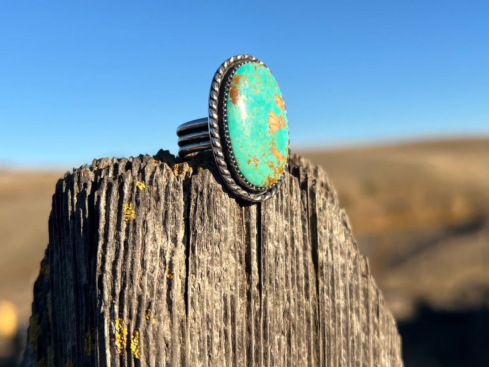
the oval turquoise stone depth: 17.7 centimetres
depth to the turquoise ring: 17.3 centimetres
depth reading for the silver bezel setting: 17.0 centimetres
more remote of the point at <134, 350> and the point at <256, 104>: the point at <256, 104>
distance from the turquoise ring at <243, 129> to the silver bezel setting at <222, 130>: 0.5 centimetres
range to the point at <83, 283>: 16.1 centimetres
